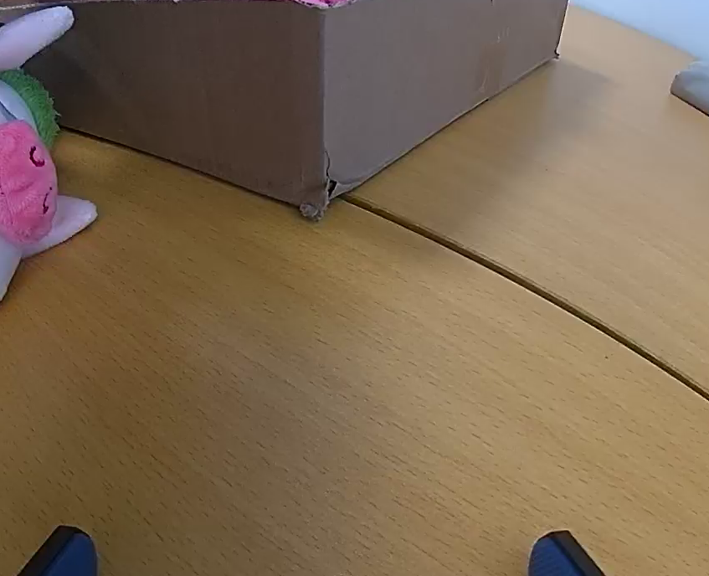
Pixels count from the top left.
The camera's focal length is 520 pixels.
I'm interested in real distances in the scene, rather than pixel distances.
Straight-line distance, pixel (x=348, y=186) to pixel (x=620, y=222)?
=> 5.0 inches
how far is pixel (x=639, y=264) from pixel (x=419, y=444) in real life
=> 5.4 inches
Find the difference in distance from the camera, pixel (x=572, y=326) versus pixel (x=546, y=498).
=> 1.8 inches
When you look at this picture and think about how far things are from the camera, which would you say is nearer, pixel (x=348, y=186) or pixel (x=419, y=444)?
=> pixel (x=419, y=444)
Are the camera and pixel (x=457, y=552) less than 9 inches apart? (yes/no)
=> yes
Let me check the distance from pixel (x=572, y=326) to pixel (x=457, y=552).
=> 3.6 inches
